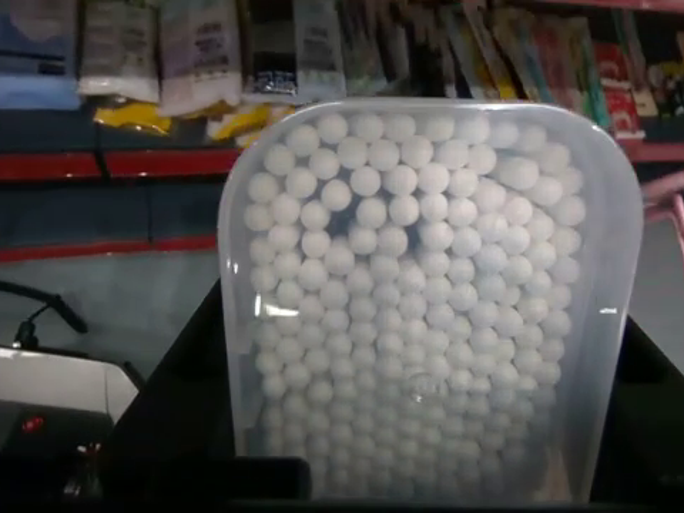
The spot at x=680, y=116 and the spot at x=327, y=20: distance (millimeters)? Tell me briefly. roughly 724 mm
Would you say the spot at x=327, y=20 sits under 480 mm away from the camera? nope
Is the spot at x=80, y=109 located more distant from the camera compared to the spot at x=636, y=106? nope
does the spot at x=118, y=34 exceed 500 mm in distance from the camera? yep
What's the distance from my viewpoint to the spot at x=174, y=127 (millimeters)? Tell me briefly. 701 mm or so.
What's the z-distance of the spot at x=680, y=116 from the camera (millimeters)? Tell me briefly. About 897 mm from the camera.
